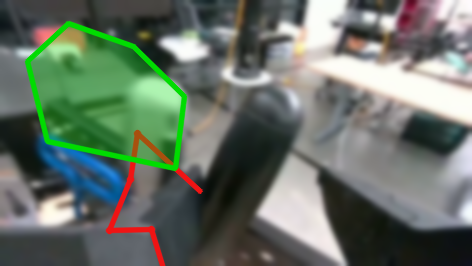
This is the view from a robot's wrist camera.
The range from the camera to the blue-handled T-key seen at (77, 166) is 0.18 m.
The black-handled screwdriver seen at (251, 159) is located 0.03 m from the end effector's fingertips.
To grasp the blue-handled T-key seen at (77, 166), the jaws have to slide left.
